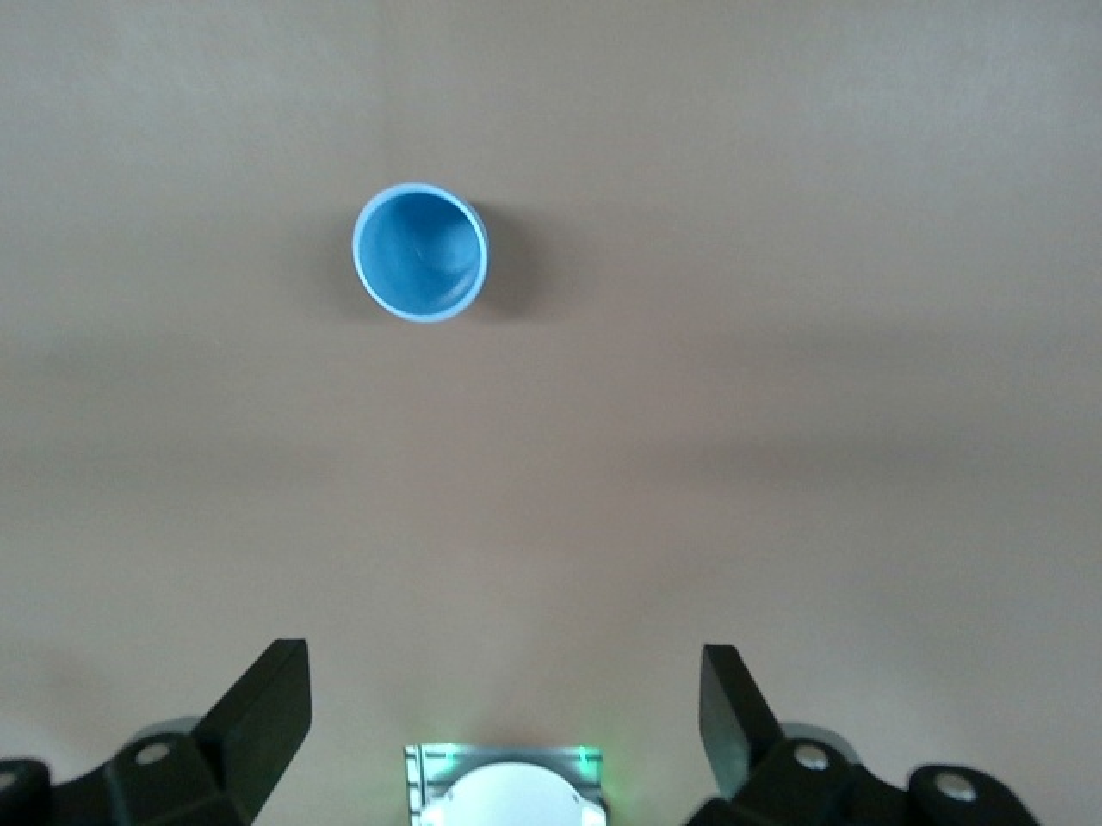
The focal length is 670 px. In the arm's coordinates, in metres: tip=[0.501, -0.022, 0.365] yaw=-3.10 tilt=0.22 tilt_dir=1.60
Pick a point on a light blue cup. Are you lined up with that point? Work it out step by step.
Light blue cup: pixel (419, 236)
Where the gripper would land: (537, 337)
Error right in the image ≈ -0.084 m
Error up in the image ≈ 0.077 m
Image right, in the arm's axes = (cos(yaw), sin(yaw)) = (cos(-3.10), sin(-3.10)) = (-0.999, -0.042)
Image up, in the arm's axes = (-sin(yaw), cos(yaw)) = (0.042, -0.999)
Move = error right × image right + error up × image up = -0.084 × (-0.999, -0.042) + 0.077 × (0.042, -0.999) = (0.087, -0.073) m
Goal = tip + move = (0.501, -0.022) + (0.087, -0.073) = (0.588, -0.095) m
Distance to move = √(0.087² + (-0.073)²) = 0.114 m
Lined up (within 0.02 m)? 0.114 ≥ 0.02, so no
